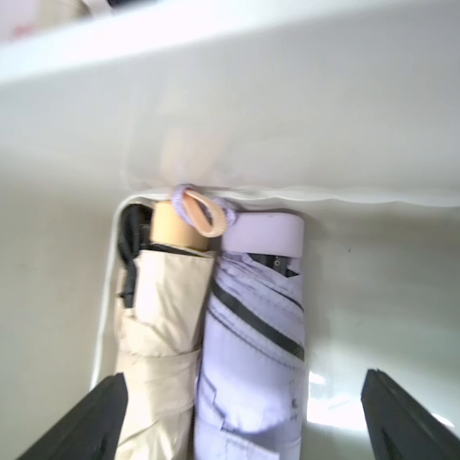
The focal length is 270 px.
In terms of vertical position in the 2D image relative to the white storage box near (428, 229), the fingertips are further down.
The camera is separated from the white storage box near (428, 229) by 16 centimeters.
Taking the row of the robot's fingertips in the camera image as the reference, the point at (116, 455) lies below it.
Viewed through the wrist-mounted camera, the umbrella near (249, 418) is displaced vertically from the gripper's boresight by 6 centimeters down.
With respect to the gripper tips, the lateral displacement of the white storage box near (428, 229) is 11 centimeters right.
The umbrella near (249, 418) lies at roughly 14 centimeters from the camera.
